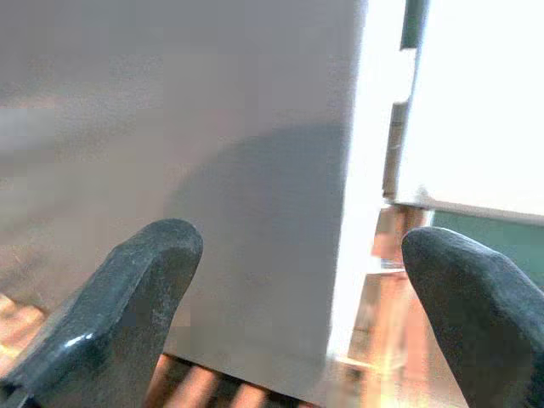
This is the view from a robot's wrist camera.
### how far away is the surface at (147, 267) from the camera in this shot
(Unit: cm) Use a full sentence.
The z-distance from the camera to the surface at (147, 267) is 6.8 centimeters.

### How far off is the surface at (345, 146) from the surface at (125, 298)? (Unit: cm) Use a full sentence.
In the real scene, the surface at (125, 298) and the surface at (345, 146) are separated by 11.7 centimeters, point to point.

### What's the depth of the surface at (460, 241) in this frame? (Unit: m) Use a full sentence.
The surface at (460, 241) lies at roughly 0.085 meters from the camera.

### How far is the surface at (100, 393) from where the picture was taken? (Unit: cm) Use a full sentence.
In camera coordinates, the surface at (100, 393) has a depth of 5.8 centimeters.

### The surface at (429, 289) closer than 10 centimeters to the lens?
Yes

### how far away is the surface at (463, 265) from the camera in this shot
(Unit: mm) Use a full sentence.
From the viewpoint of this photo, the surface at (463, 265) is 75 millimeters away.

